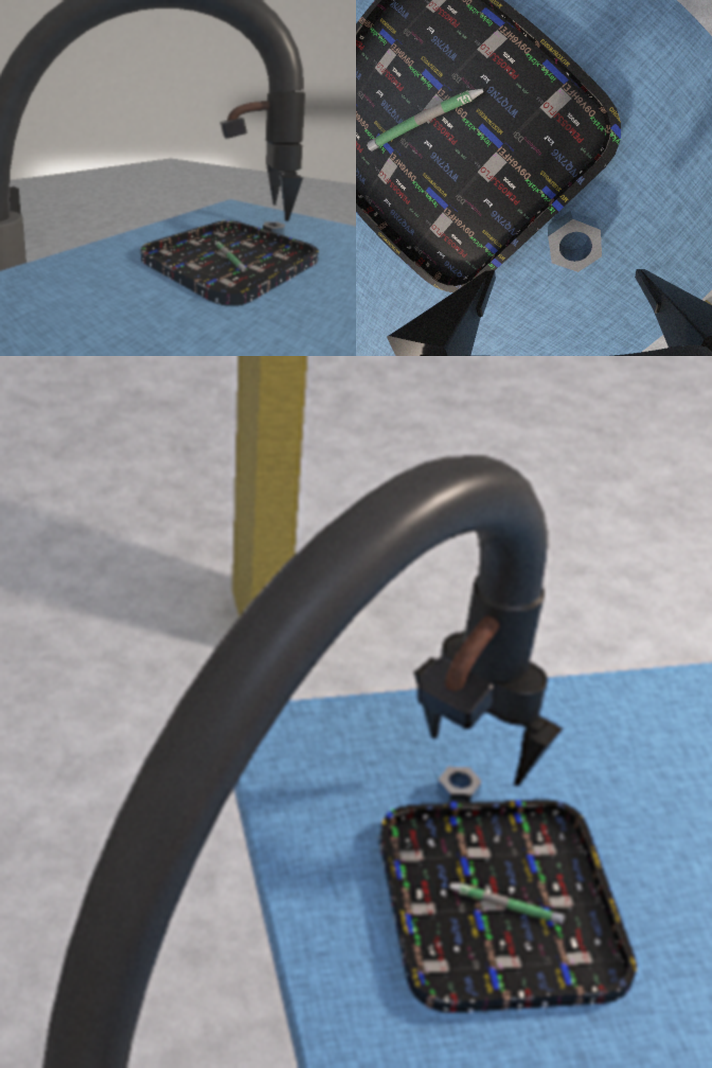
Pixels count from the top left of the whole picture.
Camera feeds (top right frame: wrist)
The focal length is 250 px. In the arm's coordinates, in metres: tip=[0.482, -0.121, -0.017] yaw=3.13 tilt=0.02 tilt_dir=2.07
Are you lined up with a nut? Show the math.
Nut: at (577, 255)
Going straight down, the gripper lands at: (562, 244)
Gap right in the picture ≈ 0.010 m
Gap up in the picture ≈ -0.003 m
Picture right, in the arm's axes = (cos(yaw), sin(yaw)) = (cos(3.13), sin(3.13)) = (-1.000, 0.012)
Picture up, in the arm's axes = (-sin(yaw), cos(yaw)) = (-0.012, -1.000)
Move = gap right × picture right + gap up × picture up = 0.010 × (-1.000, 0.012) + (-0.003) × (-0.012, -1.000) = (-0.010, 0.003) m
Goal = tip + move = (0.482, -0.121) + (-0.010, 0.003) = (0.472, -0.118) m
Length of the move = √((-0.010)² + 0.003²) = 0.010 m
Lined up (within 0.02 m)? 0.010 < 0.02, so yes
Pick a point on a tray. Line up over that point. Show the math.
Tray: at (464, 151)
Going straight down, the gripper lands at: (562, 244)
Gap right in the picture ≈ -0.063 m
Gap up in the picture ≈ 0.063 m
Picture right, in the arm's axes = (cos(yaw), sin(yaw)) = (cos(3.13), sin(3.13)) = (-1.000, 0.012)
Picture up, in the arm's axes = (-sin(yaw), cos(yaw)) = (-0.012, -1.000)
Move = gap right × picture right + gap up × picture up = -0.063 × (-1.000, 0.012) + 0.063 × (-0.012, -1.000) = (0.062, -0.064) m
Goal = tip + move = (0.482, -0.121) + (0.062, -0.064) = (0.544, -0.185) m
Length of the move = √(0.062² + (-0.064)²) = 0.089 m
Lined up to begin with (within 0.02 m)? 0.089 ≥ 0.02, so no
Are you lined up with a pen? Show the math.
Pen: at (424, 116)
Going straight down, the gripper lands at: (562, 244)
Gap right in the picture ≈ -0.087 m
Gap up in the picture ≈ 0.087 m
Picture right, in the arm's axes = (cos(yaw), sin(yaw)) = (cos(3.13), sin(3.13)) = (-1.000, 0.012)
Picture up, in the arm's axes = (-sin(yaw), cos(yaw)) = (-0.012, -1.000)
Move = gap right × picture right + gap up × picture up = -0.087 × (-1.000, 0.012) + 0.087 × (-0.012, -1.000) = (0.086, -0.088) m
Goal = tip + move = (0.482, -0.121) + (0.086, -0.088) = (0.568, -0.209) m
Length of the move = √(0.086² + (-0.088)²) = 0.123 m
Lined up (within 0.02 m)? 0.123 ≥ 0.02, so no
